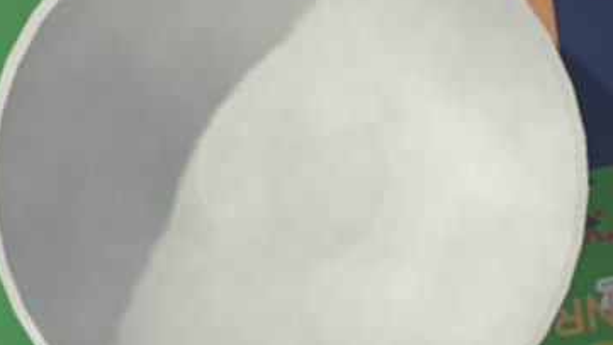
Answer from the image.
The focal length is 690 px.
Q1. Which sits further from the lens, the spot at (91, 19) or the spot at (270, 279)?
A1. the spot at (270, 279)

Q2. Does the spot at (105, 172) sit beyond the 34 cm mark from the camera?
A2. nope

Q3. What distance separates the spot at (91, 19) from the bowl at (286, 181), in cm?
A3. around 8.0 cm

Q4. Which of these is closer to the viewer: the spot at (413, 199) or the spot at (532, 331)?
A4. the spot at (532, 331)

Q5. Depth estimate for the bowl at (286, 181), please. (in cm)
A5. around 23.5 cm

Q6. Give me the depth of the spot at (452, 331). (in cm)
A6. around 21.6 cm

Q7. How much distance separates the camera from the spot at (246, 29), in cm?
A7. around 22.2 cm

Q8. How far are the spot at (270, 279) and the spot at (413, 199) from each other, in cm?
A8. around 5.6 cm

